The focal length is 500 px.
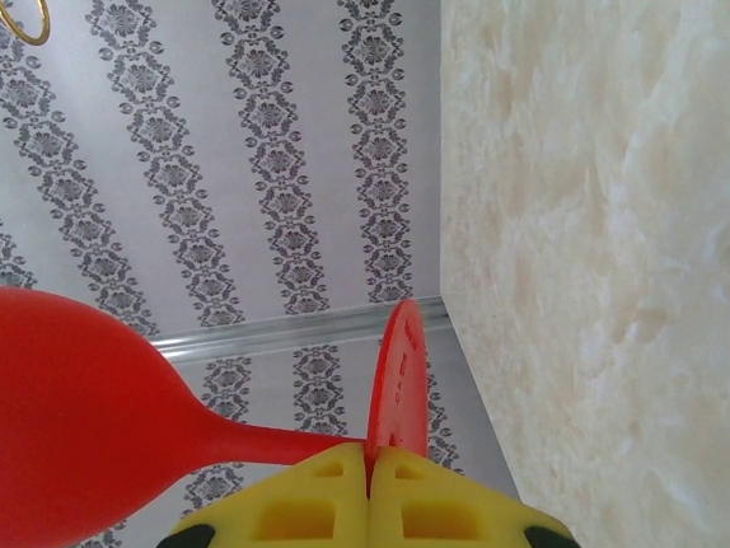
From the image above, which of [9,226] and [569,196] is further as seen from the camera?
[9,226]

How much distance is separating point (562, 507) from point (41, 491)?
371 millimetres

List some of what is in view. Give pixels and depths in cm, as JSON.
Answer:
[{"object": "bowl", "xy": [56, 425], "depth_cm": 11.9}]

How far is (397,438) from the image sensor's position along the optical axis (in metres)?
0.110

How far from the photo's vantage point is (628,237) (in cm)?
24.6

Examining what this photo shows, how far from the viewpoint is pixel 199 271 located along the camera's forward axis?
73.0 centimetres

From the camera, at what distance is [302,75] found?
0.590m

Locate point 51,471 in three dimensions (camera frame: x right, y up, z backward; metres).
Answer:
(-0.075, -0.047, -0.117)

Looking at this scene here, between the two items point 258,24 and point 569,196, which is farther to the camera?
point 258,24

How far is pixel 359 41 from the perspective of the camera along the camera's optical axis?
57.4 cm

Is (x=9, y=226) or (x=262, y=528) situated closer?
(x=262, y=528)

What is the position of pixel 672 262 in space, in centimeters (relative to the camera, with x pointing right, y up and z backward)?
(13.3, 0.5, -21.5)

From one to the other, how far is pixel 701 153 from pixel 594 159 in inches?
3.13

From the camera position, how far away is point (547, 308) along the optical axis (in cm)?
35.8

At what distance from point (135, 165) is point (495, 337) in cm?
48.2

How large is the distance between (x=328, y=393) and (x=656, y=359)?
52.7cm

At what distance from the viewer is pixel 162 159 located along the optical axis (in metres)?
0.629

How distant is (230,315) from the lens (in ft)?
2.566
